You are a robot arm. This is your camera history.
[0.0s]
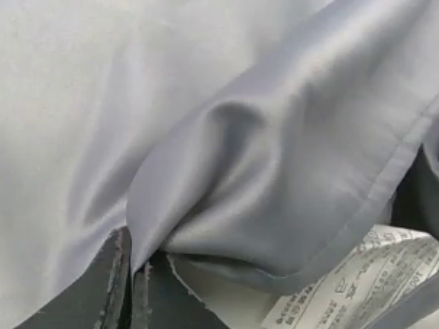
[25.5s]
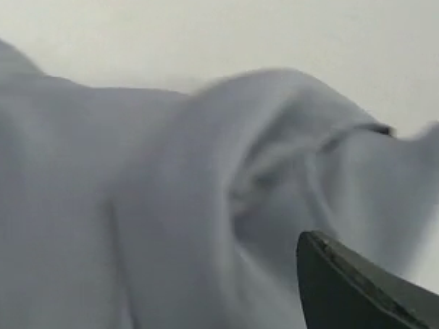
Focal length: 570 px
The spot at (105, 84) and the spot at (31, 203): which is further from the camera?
The farther one is the spot at (105, 84).

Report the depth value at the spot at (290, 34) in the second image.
I'd estimate 560 mm.

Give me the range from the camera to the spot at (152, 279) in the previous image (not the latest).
It's about 105 mm away.

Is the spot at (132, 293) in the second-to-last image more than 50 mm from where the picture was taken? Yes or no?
Yes.

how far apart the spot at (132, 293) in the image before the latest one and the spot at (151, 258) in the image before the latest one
It's about 18 mm.

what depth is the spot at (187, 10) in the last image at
Approximately 514 mm.

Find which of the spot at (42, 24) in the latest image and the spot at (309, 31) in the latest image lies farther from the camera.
The spot at (309, 31) in the latest image is further.

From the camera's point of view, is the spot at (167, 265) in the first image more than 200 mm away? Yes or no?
No.

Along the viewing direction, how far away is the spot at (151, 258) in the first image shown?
Its depth is about 118 mm.

